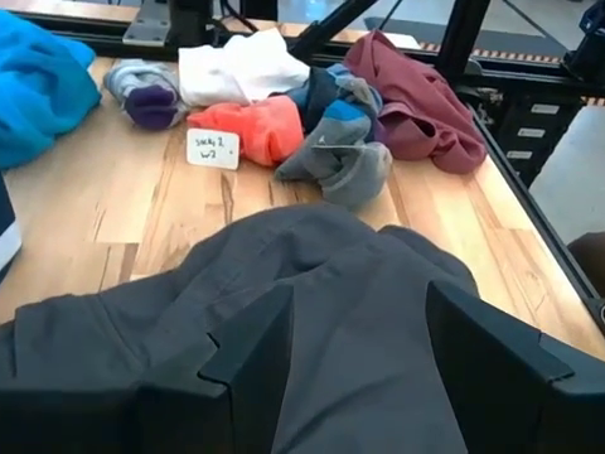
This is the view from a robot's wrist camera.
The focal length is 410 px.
Query: Fingers open to 69 mm. Is the paper label too wide for them?
Result: no
Query: vertically in the picture, does the paper label go down or up to reach the cloth located at x=337, y=290?
Result: down
Query: To bring the cloth located at x=337, y=290 to the paper label, should the robot move it toward the left or the right side of the image?
Result: left
